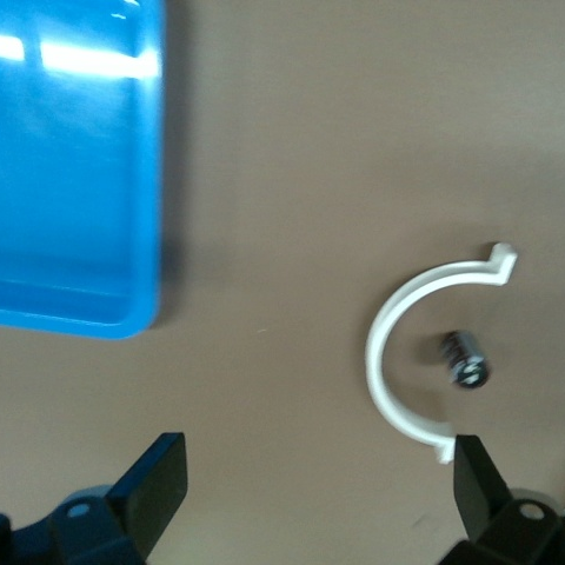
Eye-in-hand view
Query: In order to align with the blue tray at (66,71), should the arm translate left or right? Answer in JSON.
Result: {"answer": "left"}
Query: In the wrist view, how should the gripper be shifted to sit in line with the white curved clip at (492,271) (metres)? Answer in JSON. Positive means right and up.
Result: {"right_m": 0.120, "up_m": 0.058}
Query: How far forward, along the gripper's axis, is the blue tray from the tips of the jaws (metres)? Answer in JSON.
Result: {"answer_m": 0.163}
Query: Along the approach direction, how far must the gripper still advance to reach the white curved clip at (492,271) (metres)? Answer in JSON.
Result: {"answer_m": 0.191}
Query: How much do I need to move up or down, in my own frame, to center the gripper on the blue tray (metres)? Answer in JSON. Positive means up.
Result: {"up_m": 0.197}
